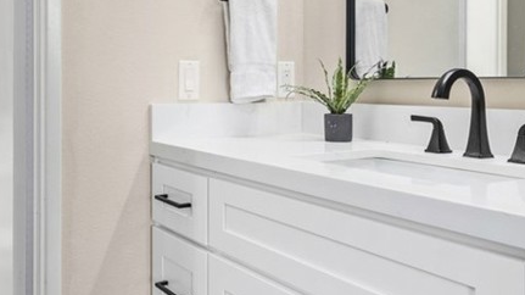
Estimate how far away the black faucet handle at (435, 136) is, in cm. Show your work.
Edges: (411, 115), (451, 152)
Real size ≈ 13.1 cm
Size in pixels = √((451 - 411)² + (152 - 115)²) = 54 px
Focal length ≈ 550 px
Depth = focal length · real size / size in pixels = 550 · 13.1 / 54 = 133.4 cm
